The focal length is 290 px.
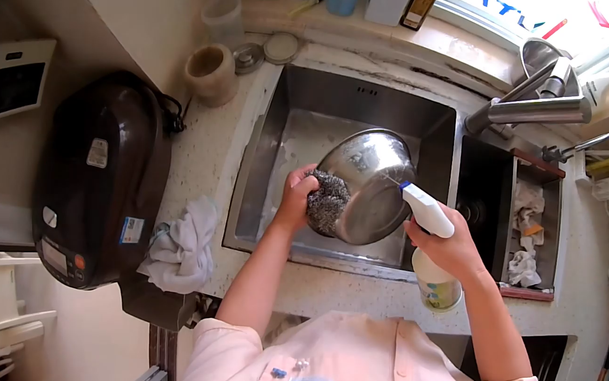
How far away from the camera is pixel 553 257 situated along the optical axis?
0.53 metres

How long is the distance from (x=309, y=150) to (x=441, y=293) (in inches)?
21.37

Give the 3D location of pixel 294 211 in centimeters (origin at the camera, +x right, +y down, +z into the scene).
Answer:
(-1.5, 3.2, 43.1)

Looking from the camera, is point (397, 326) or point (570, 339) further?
point (570, 339)

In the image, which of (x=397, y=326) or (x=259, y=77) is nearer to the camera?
(x=397, y=326)

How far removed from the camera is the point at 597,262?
0.52 meters

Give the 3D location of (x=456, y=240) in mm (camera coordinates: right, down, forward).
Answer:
(179, 57, 302)

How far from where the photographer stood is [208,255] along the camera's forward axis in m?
0.51

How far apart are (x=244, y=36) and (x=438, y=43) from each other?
0.45 m

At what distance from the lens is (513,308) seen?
496 mm

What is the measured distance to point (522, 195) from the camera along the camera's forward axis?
57.0cm

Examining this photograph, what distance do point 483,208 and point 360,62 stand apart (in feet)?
1.82

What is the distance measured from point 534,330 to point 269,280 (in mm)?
662

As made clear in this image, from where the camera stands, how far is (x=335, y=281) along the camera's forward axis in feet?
1.70

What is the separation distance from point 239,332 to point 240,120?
41.3cm

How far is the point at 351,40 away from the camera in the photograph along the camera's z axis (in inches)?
23.51

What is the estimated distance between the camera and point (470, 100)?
593 millimetres

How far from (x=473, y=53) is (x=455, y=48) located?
2.07 inches

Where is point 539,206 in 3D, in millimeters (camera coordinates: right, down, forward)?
(615, 23, 574)

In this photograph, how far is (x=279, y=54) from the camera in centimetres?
57.9
